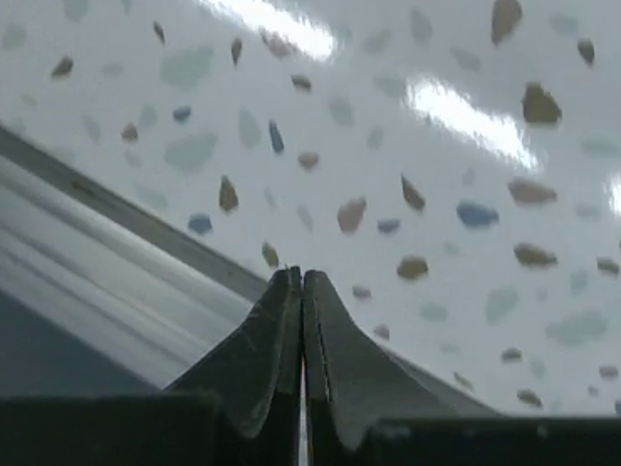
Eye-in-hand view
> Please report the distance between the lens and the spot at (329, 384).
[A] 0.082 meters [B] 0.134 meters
A
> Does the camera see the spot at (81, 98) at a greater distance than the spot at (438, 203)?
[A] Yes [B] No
A
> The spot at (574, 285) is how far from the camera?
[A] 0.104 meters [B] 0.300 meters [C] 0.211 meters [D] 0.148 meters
B
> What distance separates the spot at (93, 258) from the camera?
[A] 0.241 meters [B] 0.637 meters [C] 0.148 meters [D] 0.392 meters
D
